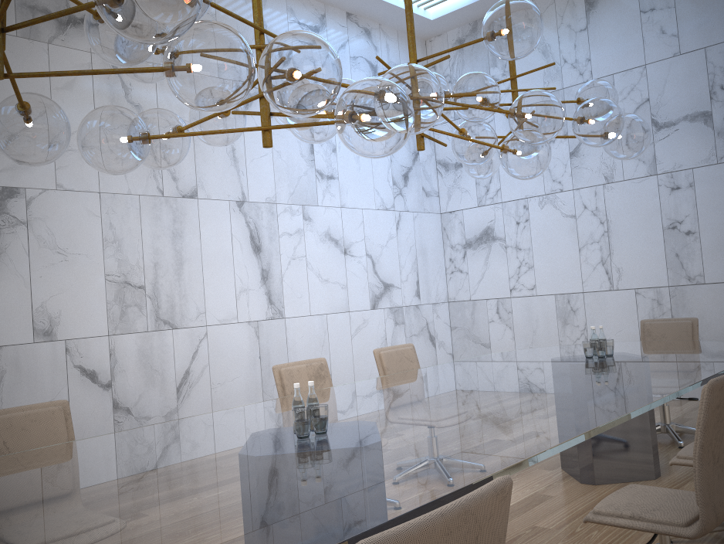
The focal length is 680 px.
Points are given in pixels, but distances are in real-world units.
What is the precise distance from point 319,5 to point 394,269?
11.0ft

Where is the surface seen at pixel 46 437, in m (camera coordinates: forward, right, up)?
(3.39, -1.55, -0.82)

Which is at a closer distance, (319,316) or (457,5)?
(319,316)

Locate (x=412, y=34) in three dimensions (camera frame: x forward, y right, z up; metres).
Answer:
(3.64, 0.27, 1.27)

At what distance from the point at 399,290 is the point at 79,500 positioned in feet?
22.5

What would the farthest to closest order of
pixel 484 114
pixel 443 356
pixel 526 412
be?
pixel 443 356
pixel 484 114
pixel 526 412

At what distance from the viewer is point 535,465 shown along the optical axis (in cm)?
529

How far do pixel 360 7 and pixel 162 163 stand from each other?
610 centimetres

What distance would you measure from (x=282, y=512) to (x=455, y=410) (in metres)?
1.49

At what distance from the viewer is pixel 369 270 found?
846cm

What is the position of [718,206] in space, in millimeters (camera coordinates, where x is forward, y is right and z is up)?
(7197, 3758, 689)

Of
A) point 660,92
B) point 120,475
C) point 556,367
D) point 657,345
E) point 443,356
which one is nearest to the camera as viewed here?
point 120,475

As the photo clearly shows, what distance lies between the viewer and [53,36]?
19.1 ft

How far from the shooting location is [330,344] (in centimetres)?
787

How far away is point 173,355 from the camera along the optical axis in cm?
639

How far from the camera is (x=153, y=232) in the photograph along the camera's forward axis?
6.34 m

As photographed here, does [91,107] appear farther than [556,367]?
Yes

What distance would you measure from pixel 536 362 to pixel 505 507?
3.63 m

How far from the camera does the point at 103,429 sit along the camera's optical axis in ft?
19.2

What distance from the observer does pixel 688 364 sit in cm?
410

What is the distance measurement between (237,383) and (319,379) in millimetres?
2357

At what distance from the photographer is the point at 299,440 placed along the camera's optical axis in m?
2.78

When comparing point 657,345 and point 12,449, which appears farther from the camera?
point 657,345
